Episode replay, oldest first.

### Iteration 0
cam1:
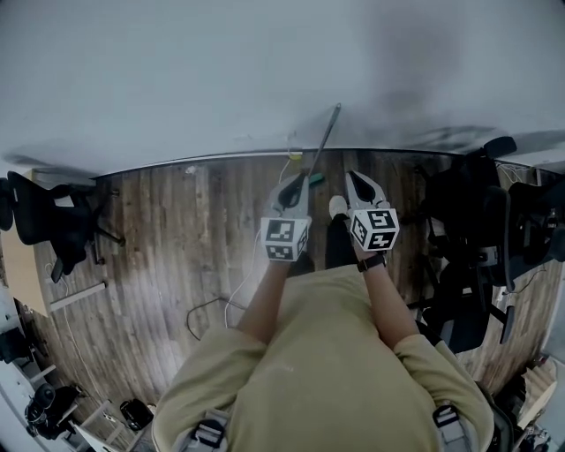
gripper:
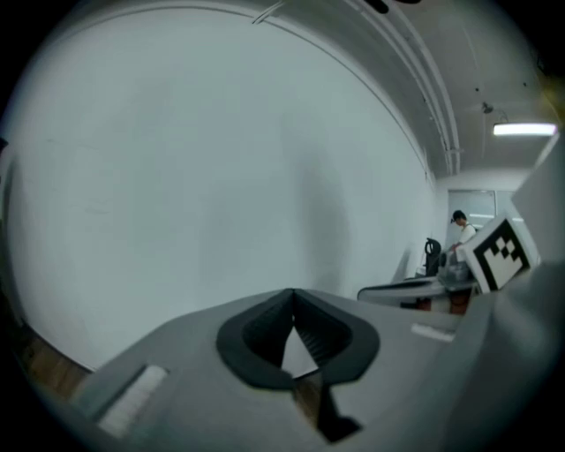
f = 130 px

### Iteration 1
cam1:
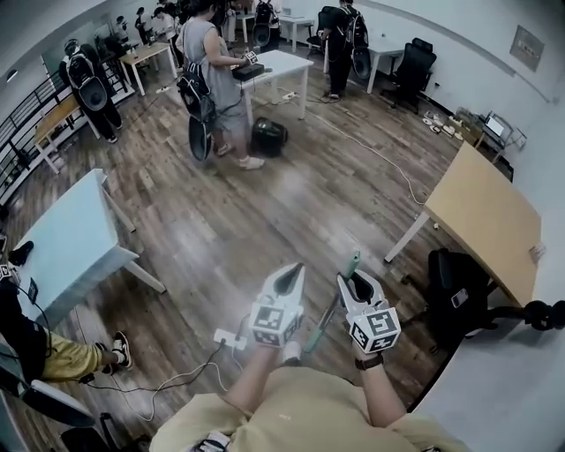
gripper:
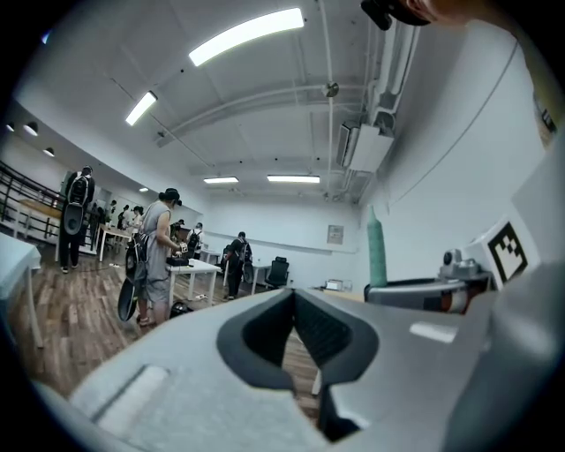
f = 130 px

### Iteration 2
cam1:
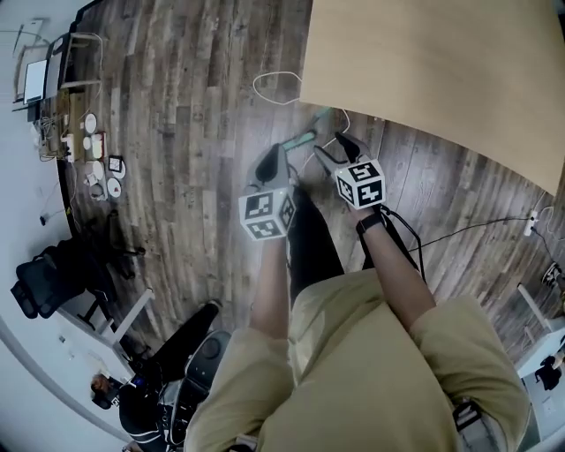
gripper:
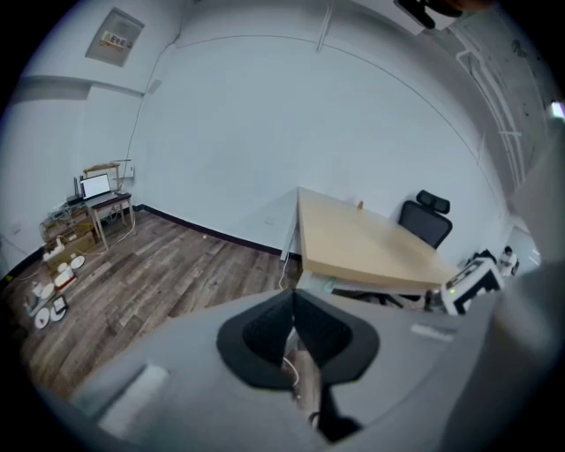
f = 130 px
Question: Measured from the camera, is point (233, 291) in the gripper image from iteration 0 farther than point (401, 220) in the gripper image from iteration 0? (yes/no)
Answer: no

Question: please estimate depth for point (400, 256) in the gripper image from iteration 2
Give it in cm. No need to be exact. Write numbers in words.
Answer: thirty-three centimetres

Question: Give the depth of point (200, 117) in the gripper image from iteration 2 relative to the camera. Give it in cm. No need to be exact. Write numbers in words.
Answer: eighty-six centimetres

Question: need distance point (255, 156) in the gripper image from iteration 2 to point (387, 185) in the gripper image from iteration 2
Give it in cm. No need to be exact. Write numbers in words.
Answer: one hundred twenty-one centimetres

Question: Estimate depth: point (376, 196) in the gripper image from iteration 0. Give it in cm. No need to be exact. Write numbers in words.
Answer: sixty-eight centimetres

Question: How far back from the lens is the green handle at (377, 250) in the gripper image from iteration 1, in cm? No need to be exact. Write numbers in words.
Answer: fourteen centimetres

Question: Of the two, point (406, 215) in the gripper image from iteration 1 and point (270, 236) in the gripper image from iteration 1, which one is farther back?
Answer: point (270, 236) in the gripper image from iteration 1

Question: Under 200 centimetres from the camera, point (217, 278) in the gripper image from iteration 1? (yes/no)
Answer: no

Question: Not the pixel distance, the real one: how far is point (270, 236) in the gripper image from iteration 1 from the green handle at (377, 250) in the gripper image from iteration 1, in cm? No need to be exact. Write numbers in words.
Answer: four hundred three centimetres

